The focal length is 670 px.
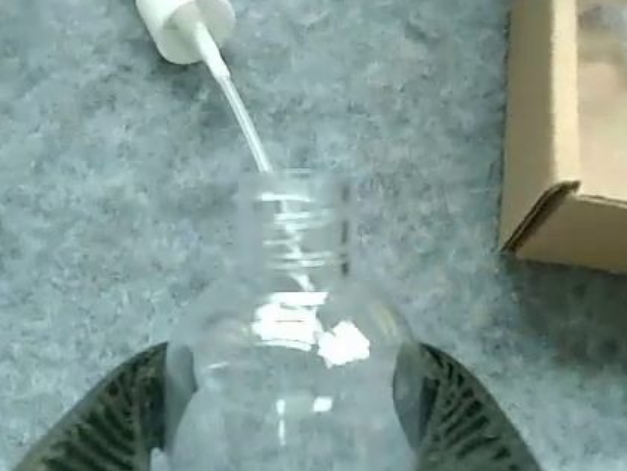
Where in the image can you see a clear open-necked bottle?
(289, 321)

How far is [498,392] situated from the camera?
0.159 meters

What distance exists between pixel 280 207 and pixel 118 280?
7.3 cm

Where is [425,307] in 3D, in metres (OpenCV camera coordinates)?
(0.028, 0.018, 0.166)

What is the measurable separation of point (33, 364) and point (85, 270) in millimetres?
26

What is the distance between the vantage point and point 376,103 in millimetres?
186

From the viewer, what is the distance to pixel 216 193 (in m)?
0.177

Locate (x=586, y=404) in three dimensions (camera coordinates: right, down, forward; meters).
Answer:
(0.063, 0.039, 0.158)

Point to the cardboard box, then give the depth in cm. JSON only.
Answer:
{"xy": [550, 100], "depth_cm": 14.0}

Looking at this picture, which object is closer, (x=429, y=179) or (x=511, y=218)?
(x=511, y=218)

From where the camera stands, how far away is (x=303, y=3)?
0.647 ft

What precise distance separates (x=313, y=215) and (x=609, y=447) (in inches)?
3.72

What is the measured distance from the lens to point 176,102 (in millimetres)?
186

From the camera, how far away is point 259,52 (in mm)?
191

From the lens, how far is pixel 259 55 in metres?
0.191

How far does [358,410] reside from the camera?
0.109 m

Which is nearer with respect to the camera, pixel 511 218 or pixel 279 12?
pixel 511 218

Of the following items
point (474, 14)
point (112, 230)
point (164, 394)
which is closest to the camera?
point (164, 394)

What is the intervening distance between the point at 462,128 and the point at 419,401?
3.65 inches
